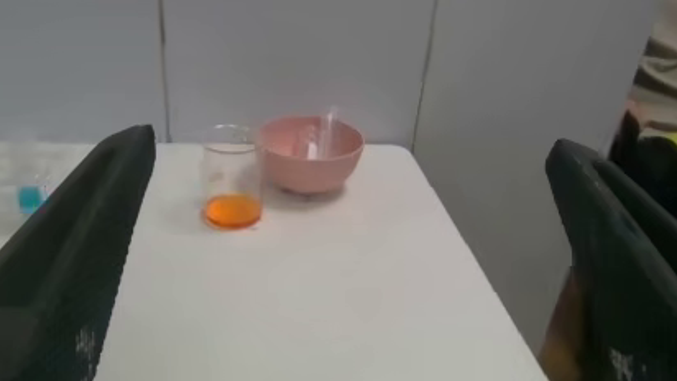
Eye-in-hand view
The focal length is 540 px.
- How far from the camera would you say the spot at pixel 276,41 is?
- approx. 78.3 cm
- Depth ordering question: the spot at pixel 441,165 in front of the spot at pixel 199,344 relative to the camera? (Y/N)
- N
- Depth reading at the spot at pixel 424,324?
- approx. 52.8 cm
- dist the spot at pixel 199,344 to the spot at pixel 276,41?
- approx. 47.2 cm
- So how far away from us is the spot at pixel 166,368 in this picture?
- approx. 45.3 cm
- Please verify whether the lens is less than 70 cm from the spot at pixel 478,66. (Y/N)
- N
